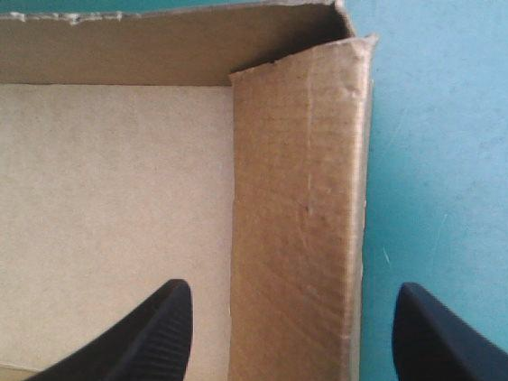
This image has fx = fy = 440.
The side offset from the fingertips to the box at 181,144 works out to two inches left.
